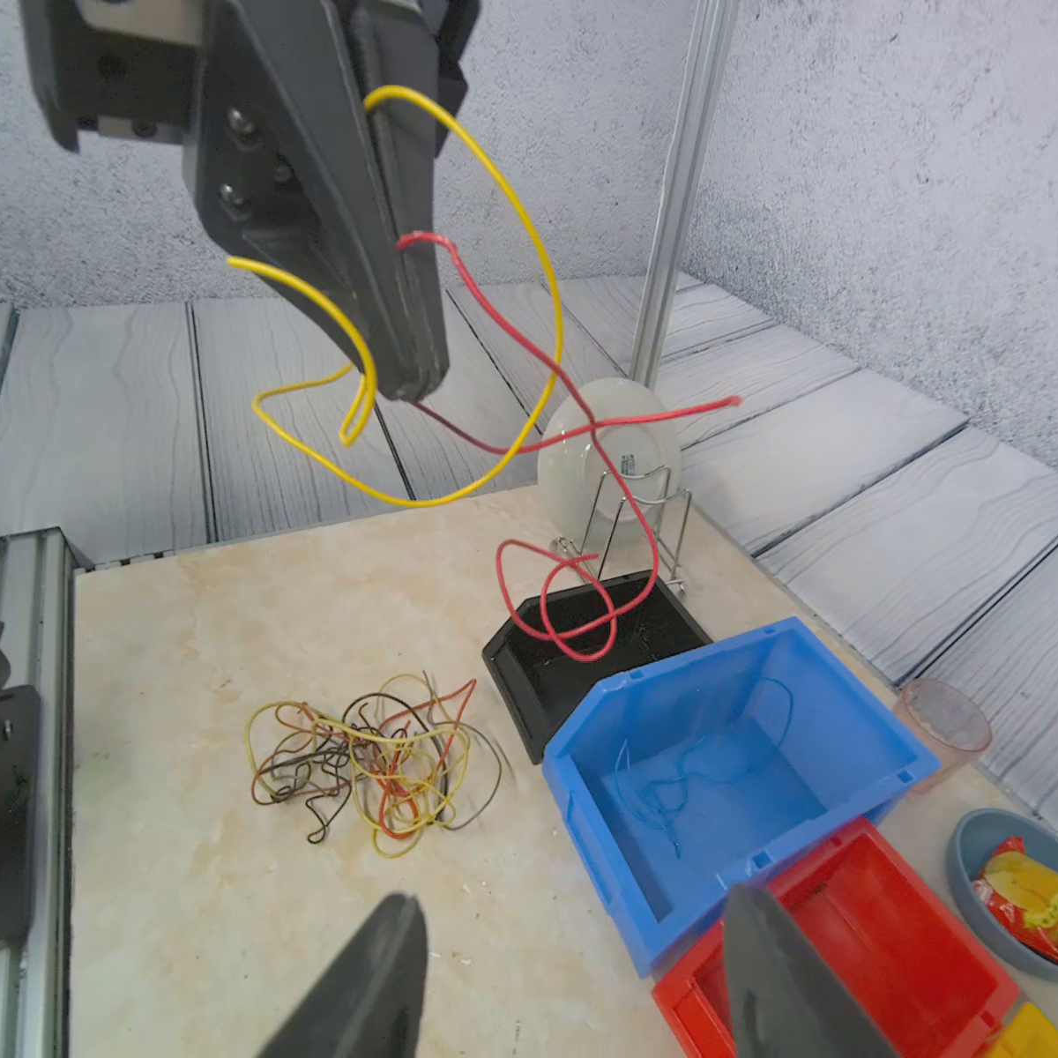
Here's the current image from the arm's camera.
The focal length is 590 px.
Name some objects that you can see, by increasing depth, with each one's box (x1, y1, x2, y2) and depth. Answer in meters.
red plastic bin: [652, 819, 1019, 1058]; 0.394 m
blue plastic bin: [543, 618, 939, 977]; 0.496 m
clear plastic container: [896, 678, 992, 794]; 0.517 m
black plastic bin: [482, 570, 712, 764]; 0.549 m
white plate: [538, 377, 682, 551]; 0.594 m
metal plate stand: [551, 466, 693, 597]; 0.647 m

